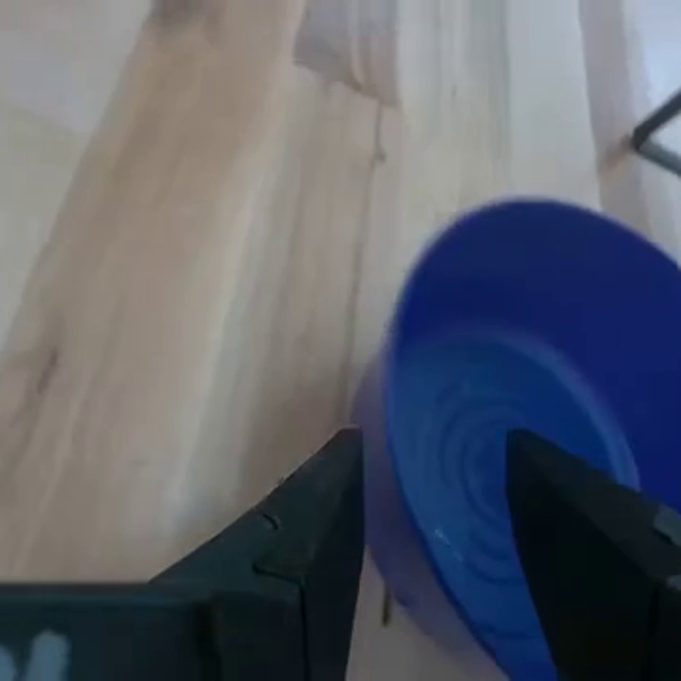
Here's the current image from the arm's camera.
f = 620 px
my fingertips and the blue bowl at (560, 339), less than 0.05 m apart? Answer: No.
